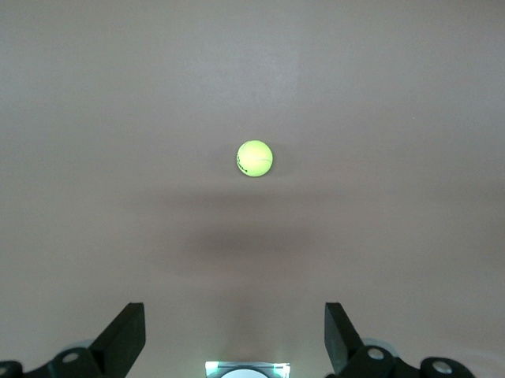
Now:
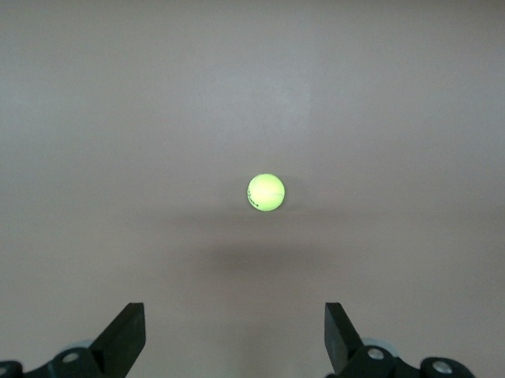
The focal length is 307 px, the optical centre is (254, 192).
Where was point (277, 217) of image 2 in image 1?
[265, 183]
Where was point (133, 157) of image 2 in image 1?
[123, 124]
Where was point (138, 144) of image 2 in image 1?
[128, 110]
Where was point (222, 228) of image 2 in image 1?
[212, 194]
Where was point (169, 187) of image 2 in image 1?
[159, 154]
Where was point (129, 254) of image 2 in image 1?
[121, 220]
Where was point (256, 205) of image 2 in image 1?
[245, 170]
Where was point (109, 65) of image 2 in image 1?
[95, 29]
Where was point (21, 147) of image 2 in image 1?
[8, 113]
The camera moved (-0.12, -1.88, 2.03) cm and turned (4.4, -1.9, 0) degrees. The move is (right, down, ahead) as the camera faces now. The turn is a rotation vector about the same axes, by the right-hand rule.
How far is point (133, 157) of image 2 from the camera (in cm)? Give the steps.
Same point in image 1: (123, 124)
Lens distortion: small
Without the rotation = (123, 124) rotated by (-4.4, 1.9, 0) degrees = (137, 149)
Disparity in y = 149 - 157 = -8 px, too small to triangulate
Depth ≈ 57.0 cm
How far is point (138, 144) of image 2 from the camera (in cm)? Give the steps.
Same point in image 1: (128, 110)
Lens distortion: small
Without the rotation = (128, 110) rotated by (-4.4, 1.9, 0) degrees = (142, 136)
Disparity in y = 136 - 144 = -8 px, too small to triangulate
Depth ≈ 56.6 cm
